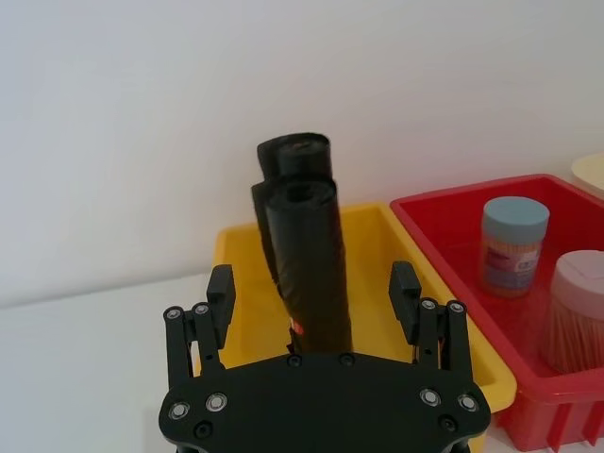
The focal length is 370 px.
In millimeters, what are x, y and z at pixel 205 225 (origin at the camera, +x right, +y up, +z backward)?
(-105, 3, -407)

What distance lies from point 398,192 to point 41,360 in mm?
401

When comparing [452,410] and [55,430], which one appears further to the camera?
[55,430]

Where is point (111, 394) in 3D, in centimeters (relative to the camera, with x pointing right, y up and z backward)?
(-15.6, -13.8, -30.3)

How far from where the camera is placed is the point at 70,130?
1.103 ft

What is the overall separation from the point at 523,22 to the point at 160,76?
357mm

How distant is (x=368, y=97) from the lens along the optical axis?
38.0 cm

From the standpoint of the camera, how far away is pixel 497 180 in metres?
0.425

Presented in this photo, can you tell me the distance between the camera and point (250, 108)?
36.2cm

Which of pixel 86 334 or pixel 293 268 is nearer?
pixel 293 268

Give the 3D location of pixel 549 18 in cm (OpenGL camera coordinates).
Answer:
(24.9, 21.0, -36.8)

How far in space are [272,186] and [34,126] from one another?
0.818 feet

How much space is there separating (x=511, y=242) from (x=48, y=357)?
0.427 m

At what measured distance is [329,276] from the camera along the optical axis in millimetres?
221

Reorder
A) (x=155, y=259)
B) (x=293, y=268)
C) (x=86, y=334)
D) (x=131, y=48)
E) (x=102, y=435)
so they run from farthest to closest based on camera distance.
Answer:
1. (x=155, y=259)
2. (x=86, y=334)
3. (x=131, y=48)
4. (x=102, y=435)
5. (x=293, y=268)

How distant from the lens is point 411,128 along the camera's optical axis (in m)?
0.405

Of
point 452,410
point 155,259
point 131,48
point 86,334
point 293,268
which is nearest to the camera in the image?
point 452,410

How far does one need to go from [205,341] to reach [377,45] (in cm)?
32.8

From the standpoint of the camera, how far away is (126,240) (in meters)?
0.409

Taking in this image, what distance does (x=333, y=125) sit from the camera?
38.7 cm

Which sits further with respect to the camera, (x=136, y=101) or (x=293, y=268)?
(x=136, y=101)

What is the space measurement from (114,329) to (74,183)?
0.150 meters

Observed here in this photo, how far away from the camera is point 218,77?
0.344 meters
